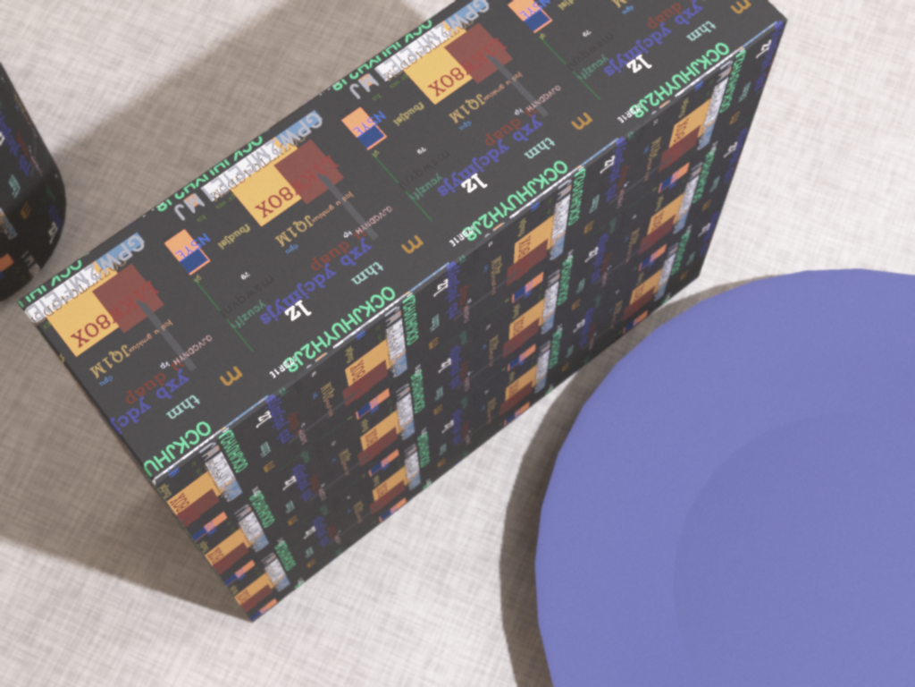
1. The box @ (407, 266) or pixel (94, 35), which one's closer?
The box @ (407, 266).
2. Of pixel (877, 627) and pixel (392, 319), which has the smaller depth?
Pixel (392, 319).
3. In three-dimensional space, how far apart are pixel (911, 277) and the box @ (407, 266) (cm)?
About 22.9 centimeters.
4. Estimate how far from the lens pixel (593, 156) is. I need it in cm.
About 37.5 centimeters.
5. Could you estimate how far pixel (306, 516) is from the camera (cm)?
About 44.6 centimeters.
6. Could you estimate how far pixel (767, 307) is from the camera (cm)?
About 51.8 centimeters.
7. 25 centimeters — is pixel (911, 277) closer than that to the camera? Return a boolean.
False
